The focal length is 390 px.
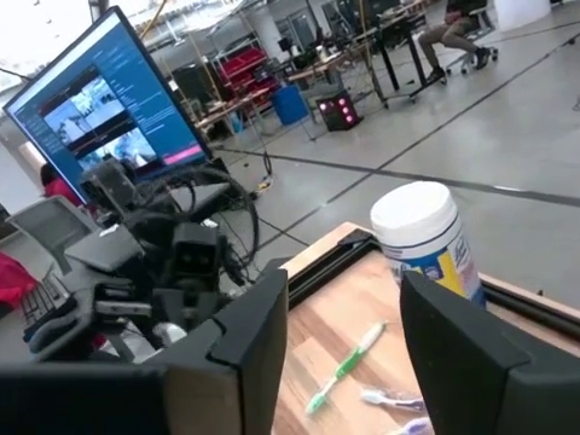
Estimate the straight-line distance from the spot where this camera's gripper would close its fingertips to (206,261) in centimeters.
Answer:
33.1

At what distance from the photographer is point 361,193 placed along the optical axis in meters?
3.30

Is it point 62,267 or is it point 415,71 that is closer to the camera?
point 62,267

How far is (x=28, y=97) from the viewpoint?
125.7cm

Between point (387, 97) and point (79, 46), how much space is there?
4.87 meters

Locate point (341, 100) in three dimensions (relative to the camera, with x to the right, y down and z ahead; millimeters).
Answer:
(679, -1524, 5129)

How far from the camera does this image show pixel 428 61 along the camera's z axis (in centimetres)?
485.8

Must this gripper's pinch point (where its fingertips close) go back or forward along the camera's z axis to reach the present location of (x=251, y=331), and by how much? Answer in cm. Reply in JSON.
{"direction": "back", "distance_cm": 3.7}

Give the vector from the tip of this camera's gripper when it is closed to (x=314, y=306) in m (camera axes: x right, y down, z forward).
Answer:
(0.034, 0.154, 0.656)

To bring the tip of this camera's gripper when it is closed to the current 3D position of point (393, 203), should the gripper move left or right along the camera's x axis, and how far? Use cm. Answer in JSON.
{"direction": "right", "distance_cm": 12.1}

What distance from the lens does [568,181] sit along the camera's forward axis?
2.19 meters

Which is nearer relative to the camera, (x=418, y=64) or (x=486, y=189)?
(x=486, y=189)

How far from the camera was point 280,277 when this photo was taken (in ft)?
0.33

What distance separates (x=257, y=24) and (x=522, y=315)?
5926 millimetres

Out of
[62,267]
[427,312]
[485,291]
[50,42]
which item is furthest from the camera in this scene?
[50,42]

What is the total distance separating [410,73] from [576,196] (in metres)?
4.04

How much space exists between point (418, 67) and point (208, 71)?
286.1 cm

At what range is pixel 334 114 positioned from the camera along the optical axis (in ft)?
17.34

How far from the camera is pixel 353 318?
2.235 feet

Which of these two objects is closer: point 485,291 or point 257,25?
point 485,291

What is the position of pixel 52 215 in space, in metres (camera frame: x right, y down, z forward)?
(-1.518, -0.012, 2.584)

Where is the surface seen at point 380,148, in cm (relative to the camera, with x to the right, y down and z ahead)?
(94.3, -72.3, 406.8)

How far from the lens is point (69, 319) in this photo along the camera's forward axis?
1.04 meters

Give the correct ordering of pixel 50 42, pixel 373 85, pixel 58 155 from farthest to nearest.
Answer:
pixel 373 85
pixel 50 42
pixel 58 155

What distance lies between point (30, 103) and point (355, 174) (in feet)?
9.37

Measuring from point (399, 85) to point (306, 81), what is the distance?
5.056ft

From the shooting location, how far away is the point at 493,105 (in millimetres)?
3655
